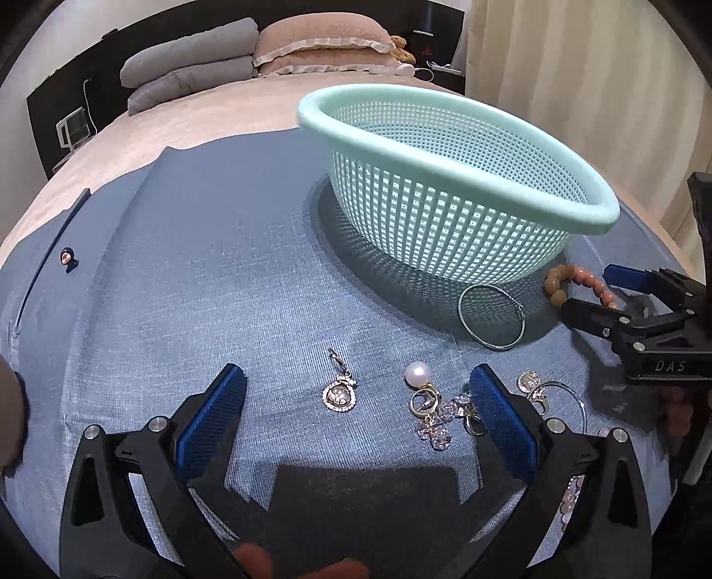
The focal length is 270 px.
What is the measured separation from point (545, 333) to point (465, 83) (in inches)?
70.14

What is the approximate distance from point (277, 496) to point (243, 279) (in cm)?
10.6

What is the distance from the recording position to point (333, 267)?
148mm

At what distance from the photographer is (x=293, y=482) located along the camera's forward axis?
8.0 centimetres

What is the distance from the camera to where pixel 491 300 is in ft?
0.48

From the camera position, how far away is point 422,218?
0.348 feet

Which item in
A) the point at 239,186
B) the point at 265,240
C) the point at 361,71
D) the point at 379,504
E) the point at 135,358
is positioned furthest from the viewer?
the point at 361,71

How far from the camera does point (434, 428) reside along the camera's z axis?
99mm

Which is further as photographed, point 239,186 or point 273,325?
point 239,186

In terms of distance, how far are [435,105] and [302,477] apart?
0.28m

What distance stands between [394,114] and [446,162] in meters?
0.17

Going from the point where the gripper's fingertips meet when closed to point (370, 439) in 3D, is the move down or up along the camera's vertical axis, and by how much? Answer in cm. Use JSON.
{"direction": "down", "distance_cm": 2.2}

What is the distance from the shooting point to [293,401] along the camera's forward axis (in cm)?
10.0

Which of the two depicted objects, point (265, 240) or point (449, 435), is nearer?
point (449, 435)

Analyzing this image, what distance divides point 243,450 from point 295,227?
0.13 m

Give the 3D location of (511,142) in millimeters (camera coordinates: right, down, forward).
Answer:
(139, -130, 190)

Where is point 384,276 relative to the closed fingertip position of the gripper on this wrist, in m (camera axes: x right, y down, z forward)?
(0.016, -0.042, 0.018)

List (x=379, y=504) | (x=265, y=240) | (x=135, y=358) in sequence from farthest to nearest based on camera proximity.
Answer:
1. (x=265, y=240)
2. (x=135, y=358)
3. (x=379, y=504)

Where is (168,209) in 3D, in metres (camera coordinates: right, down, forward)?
(-0.144, -0.062, 0.169)

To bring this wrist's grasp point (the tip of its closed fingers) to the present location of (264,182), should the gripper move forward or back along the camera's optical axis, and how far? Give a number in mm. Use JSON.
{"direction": "forward", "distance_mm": 69}

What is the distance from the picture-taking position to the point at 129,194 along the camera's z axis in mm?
192

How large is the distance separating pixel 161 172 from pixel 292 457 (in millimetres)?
273

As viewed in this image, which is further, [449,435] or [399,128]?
[399,128]

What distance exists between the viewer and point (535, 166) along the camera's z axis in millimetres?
179

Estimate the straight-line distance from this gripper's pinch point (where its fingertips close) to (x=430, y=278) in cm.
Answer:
6.3

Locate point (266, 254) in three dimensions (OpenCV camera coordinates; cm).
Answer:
(-5.1, -2.0, 15.0)

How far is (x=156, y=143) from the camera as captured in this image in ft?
1.03
